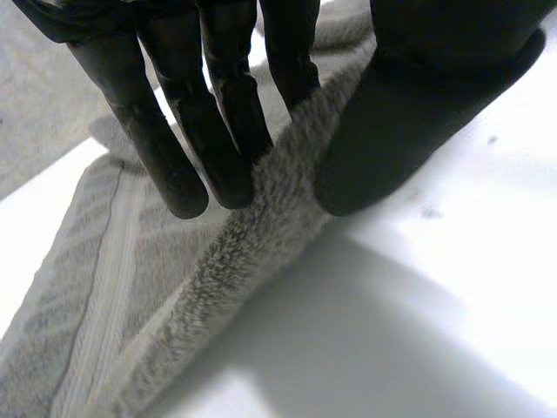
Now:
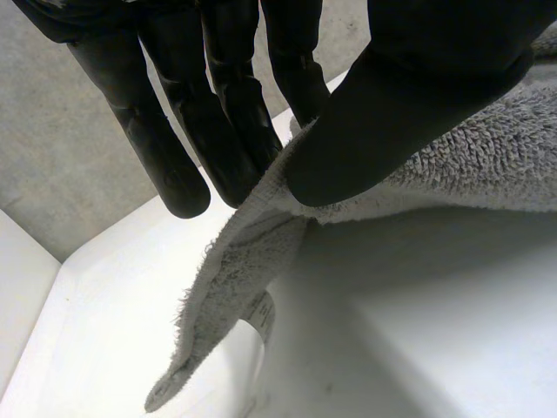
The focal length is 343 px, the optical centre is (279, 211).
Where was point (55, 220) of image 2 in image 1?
out of view
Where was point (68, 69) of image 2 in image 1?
out of view
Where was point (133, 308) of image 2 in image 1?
out of view
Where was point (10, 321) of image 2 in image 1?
out of view
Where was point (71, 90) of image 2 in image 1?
out of view
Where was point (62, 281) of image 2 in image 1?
out of view
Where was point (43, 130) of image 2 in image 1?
out of view
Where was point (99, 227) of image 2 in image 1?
out of view
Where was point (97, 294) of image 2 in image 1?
out of view
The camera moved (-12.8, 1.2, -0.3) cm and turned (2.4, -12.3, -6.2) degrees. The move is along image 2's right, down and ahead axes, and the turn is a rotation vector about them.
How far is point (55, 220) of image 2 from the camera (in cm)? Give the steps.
Match in image 1: out of view, so can't triangulate
Depth ≈ 65.0 cm
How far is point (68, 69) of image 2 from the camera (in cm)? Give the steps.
Match in image 1: out of view, so can't triangulate
Depth ≈ 58.3 cm
